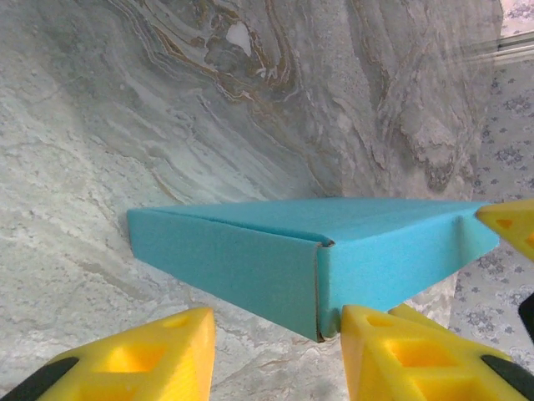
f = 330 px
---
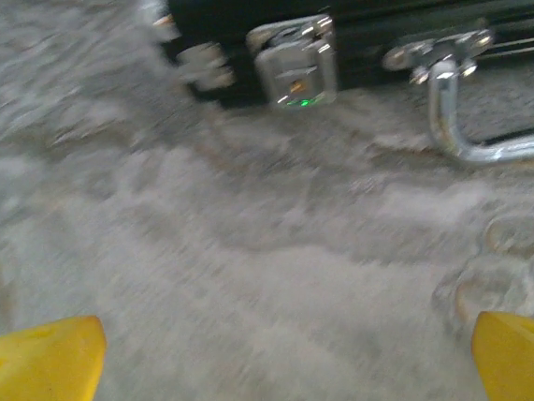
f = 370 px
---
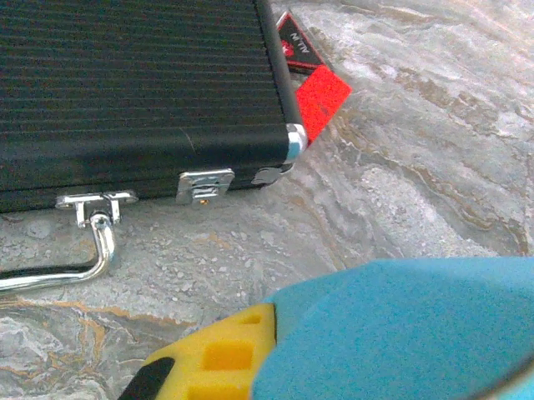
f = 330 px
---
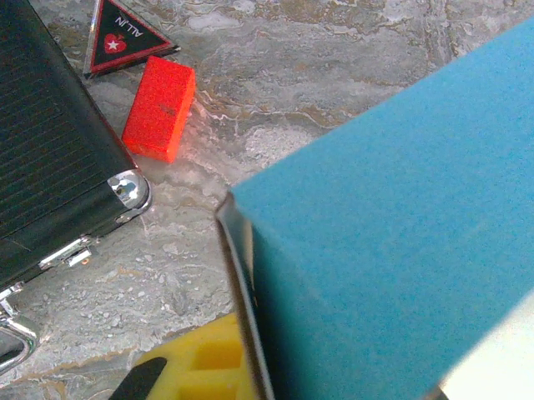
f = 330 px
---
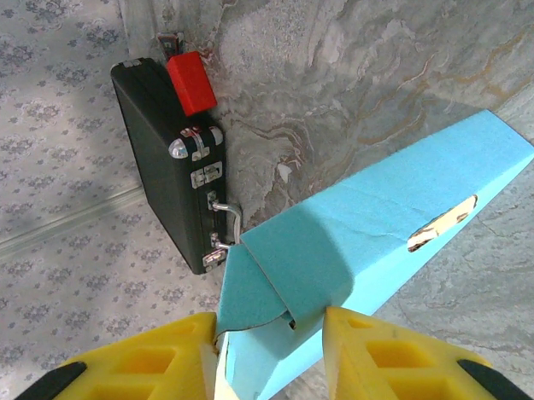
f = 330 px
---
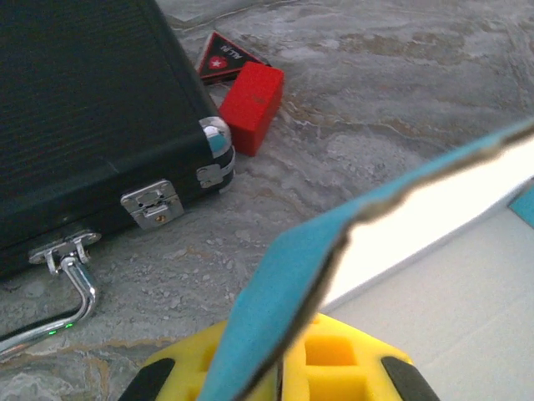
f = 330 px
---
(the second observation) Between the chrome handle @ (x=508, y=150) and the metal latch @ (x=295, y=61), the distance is 8.1 cm.
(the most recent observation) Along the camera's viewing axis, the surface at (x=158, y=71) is 18.3 cm out.
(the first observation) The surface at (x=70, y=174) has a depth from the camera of 15.7 cm.
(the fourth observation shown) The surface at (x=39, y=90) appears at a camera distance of 16.0 cm.
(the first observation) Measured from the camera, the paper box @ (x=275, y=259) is 9.7 cm away.
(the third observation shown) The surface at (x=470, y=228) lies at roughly 26.7 cm from the camera.
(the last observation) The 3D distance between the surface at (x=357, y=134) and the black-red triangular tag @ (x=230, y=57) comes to 12.4 cm.
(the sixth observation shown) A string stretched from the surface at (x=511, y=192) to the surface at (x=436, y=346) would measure 11.7 cm.
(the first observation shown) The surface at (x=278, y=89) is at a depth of 24.6 cm.
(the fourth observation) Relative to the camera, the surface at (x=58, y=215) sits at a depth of 15.5 cm.
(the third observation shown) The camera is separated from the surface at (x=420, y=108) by 29.4 cm.
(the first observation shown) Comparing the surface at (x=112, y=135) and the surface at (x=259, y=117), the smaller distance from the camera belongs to the surface at (x=112, y=135).
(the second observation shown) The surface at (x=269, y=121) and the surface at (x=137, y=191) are 6.9 cm apart.
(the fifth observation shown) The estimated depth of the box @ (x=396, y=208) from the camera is 11.5 cm.
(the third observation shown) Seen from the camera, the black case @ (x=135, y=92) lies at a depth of 14.2 cm.
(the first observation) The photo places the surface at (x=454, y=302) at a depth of 68.2 cm.
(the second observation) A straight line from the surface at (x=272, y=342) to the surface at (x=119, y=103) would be 14.5 cm long.
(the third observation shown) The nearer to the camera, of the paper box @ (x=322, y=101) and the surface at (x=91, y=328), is the surface at (x=91, y=328).
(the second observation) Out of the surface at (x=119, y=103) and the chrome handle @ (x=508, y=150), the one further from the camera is the surface at (x=119, y=103).
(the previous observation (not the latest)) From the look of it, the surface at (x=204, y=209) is 44.7 cm from the camera.
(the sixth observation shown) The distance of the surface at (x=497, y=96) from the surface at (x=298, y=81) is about 17.0 cm.
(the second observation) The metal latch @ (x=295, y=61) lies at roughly 12.9 cm from the camera.
